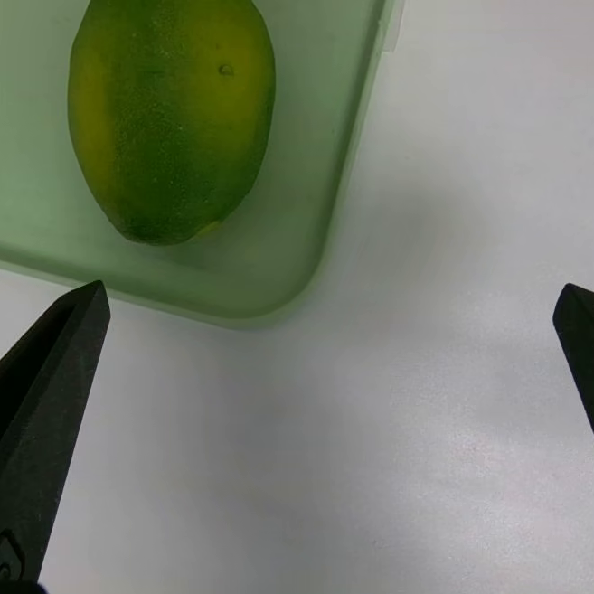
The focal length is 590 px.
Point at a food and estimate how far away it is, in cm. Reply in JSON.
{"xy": [171, 61], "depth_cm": 15.5}
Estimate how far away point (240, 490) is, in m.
0.235
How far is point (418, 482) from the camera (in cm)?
22.5
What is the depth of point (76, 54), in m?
0.165
